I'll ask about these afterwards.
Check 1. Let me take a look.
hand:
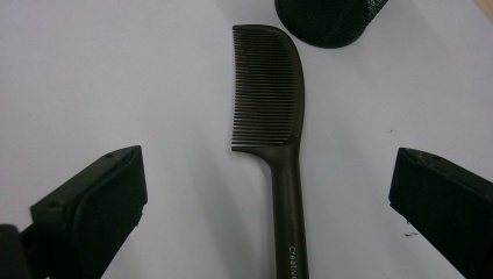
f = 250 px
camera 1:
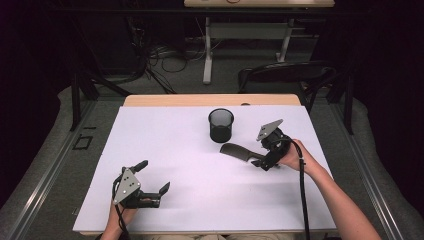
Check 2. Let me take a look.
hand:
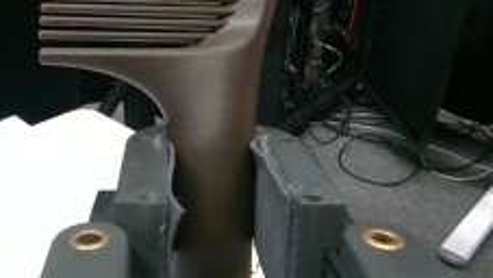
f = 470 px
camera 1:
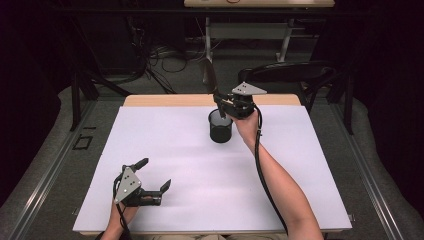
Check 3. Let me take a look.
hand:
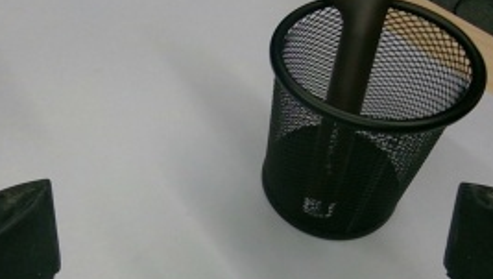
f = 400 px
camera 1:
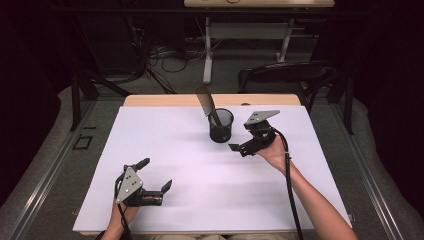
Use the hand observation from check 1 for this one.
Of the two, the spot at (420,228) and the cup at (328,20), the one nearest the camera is the spot at (420,228).
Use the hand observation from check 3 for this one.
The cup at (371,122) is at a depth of 15.5 cm.
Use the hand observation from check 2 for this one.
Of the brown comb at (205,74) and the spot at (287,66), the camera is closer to the brown comb at (205,74).
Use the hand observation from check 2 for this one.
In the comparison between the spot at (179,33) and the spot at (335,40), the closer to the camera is the spot at (179,33).
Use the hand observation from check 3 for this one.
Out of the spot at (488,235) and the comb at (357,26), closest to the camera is the spot at (488,235).
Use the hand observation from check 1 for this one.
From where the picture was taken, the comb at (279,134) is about 17.0 cm away.
